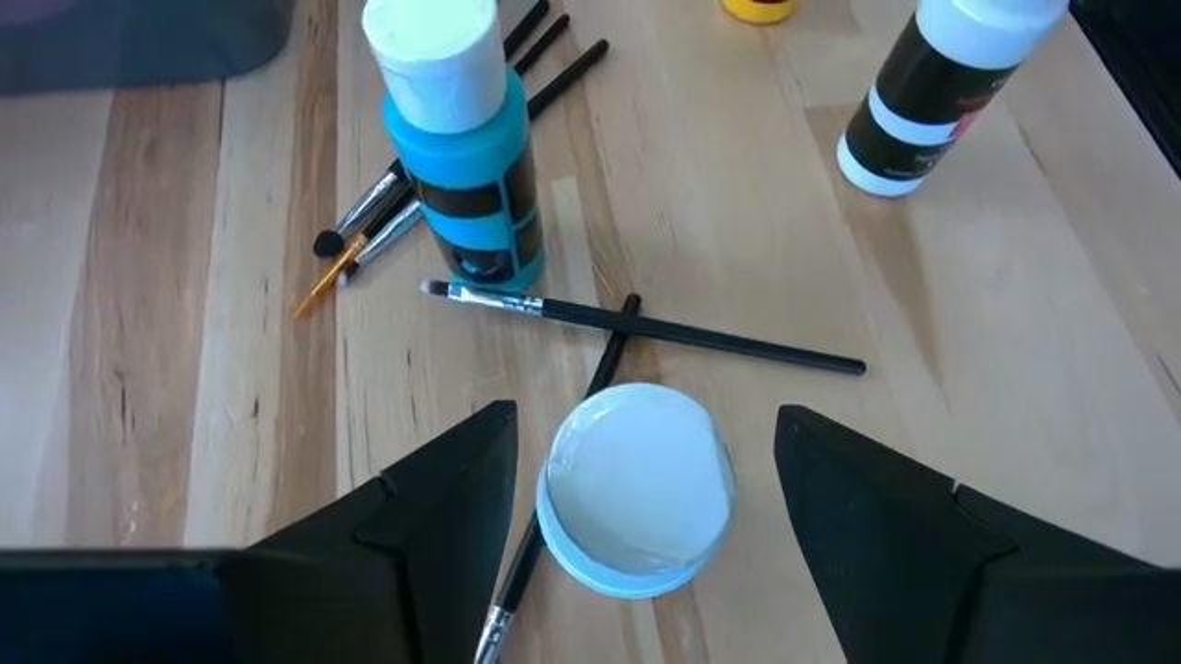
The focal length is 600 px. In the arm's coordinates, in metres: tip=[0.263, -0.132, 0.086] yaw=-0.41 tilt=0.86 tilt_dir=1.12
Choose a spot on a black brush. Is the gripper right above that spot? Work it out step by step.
Black brush: at (644, 331)
Going straight down, the gripper lands at: (649, 440)
Error right in the picture ≈ 0.009 m
Error up in the picture ≈ 0.057 m
Picture right, in the arm's axes = (cos(yaw), sin(yaw)) = (cos(-0.41), sin(-0.41)) = (0.917, -0.399)
Picture up, in the arm's axes = (-sin(yaw), cos(yaw)) = (0.399, 0.917)
Move = error right × picture right + error up × picture up = 0.009 × (0.917, -0.399) + 0.057 × (0.399, 0.917) = (0.031, 0.049) m
New position = tip + move = (0.263, -0.132) + (0.031, 0.049) = (0.294, -0.083) m
Distance to move = √(0.031² + 0.049²) = 0.058 m
Lined up (within 0.02 m)? 0.058 ≥ 0.02, so no
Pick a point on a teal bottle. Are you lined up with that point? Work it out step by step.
Teal bottle: at (462, 157)
Going straight down, the gripper lands at: (649, 440)
Error right in the picture ≈ -0.040 m
Error up in the picture ≈ 0.064 m
Picture right, in the arm's axes = (cos(yaw), sin(yaw)) = (cos(-0.41), sin(-0.41)) = (0.917, -0.399)
Picture up, in the arm's axes = (-sin(yaw), cos(yaw)) = (0.399, 0.917)
Move = error right × picture right + error up × picture up = -0.040 × (0.917, -0.399) + 0.064 × (0.399, 0.917) = (-0.011, 0.075) m
New position = tip + move = (0.263, -0.132) + (-0.011, 0.075) = (0.252, -0.057) m
Distance to move = √((-0.011)² + 0.075²) = 0.076 m
Lined up (within 0.02 m)? 0.076 ≥ 0.02, so no
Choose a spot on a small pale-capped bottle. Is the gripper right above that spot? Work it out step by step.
Small pale-capped bottle: at (635, 489)
Going straight down, the gripper lands at: (649, 440)
Error right in the picture ≈ -0.006 m
Error up in the picture ≈ -0.017 m
Picture right, in the arm's axes = (cos(yaw), sin(yaw)) = (cos(-0.41), sin(-0.41)) = (0.917, -0.399)
Picture up, in the arm's axes = (-sin(yaw), cos(yaw)) = (0.399, 0.917)
Move = error right × picture right + error up × picture up = -0.006 × (0.917, -0.399) + (-0.017) × (0.399, 0.917) = (-0.012, -0.013) m
New position = tip + move = (0.263, -0.132) + (-0.012, -0.013) = (0.251, -0.145) m
Distance to move = √((-0.012)² + (-0.013)²) = 0.018 m
Lined up (within 0.02 m)? 0.018 < 0.02, so yes
